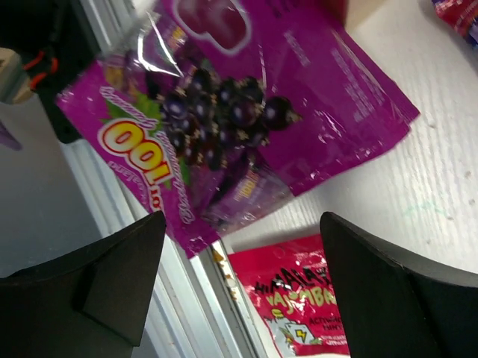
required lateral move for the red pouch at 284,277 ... right
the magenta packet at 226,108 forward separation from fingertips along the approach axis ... 0.034 metres
